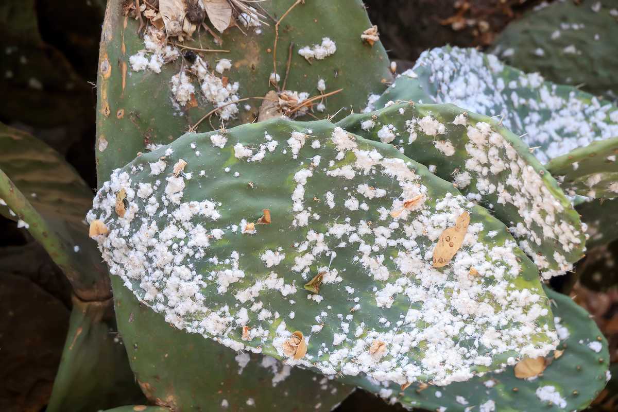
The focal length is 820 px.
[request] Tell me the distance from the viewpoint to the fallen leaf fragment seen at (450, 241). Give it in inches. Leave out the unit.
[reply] 21.4
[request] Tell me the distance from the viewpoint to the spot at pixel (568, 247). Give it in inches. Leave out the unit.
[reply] 22.3
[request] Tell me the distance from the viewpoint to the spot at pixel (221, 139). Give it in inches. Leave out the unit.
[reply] 21.1
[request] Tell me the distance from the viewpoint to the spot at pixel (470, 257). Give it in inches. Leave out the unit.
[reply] 21.4
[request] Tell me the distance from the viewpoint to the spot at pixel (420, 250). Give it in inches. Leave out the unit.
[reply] 21.6
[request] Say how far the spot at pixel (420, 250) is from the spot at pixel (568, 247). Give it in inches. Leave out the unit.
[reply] 4.2
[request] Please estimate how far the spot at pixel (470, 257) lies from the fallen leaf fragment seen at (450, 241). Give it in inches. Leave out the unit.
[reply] 0.7
